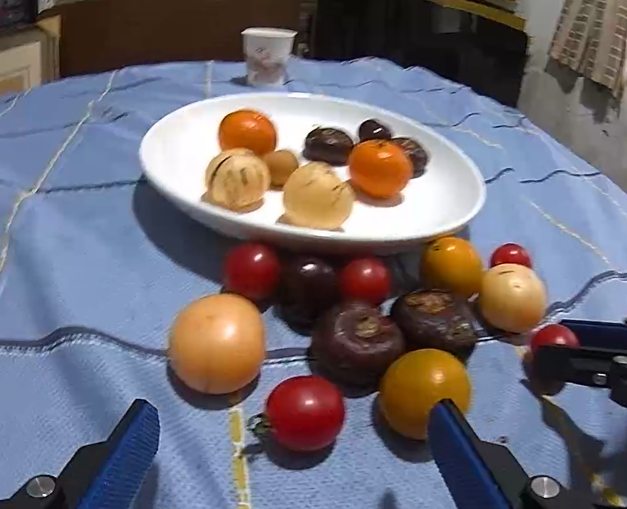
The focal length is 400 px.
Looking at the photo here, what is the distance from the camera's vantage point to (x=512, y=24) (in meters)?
1.407

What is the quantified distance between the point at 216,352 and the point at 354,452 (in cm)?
6.8

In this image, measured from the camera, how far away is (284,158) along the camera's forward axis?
0.276 meters

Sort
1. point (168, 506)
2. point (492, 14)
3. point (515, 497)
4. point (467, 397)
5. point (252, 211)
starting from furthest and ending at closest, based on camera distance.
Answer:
point (492, 14) > point (252, 211) > point (467, 397) > point (168, 506) > point (515, 497)

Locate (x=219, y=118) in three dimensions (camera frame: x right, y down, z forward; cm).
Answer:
(-8.3, -12.6, 34.6)

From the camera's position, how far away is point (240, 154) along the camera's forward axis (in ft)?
0.805

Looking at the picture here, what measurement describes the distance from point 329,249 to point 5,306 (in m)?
0.183

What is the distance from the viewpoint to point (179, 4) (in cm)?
109.6

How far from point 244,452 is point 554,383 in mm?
165

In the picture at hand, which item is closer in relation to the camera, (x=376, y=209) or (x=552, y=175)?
(x=376, y=209)

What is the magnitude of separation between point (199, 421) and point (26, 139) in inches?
15.52

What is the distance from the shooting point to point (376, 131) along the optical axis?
34.7cm

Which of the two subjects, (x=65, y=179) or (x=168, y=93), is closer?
(x=65, y=179)

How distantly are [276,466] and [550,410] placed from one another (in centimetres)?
13.9

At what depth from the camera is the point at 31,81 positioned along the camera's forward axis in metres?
0.979

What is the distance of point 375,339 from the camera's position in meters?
0.171

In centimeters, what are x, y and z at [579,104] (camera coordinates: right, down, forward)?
(112.2, -66.7, 135.2)

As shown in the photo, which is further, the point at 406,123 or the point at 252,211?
the point at 406,123

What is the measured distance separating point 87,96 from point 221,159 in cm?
38.8

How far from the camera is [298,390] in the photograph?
14.0cm

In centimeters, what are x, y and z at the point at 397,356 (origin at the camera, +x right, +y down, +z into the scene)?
(3.7, 4.4, 16.8)

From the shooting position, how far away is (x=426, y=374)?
14.2 centimetres

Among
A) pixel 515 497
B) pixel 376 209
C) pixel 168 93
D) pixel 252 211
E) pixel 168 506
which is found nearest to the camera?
pixel 515 497
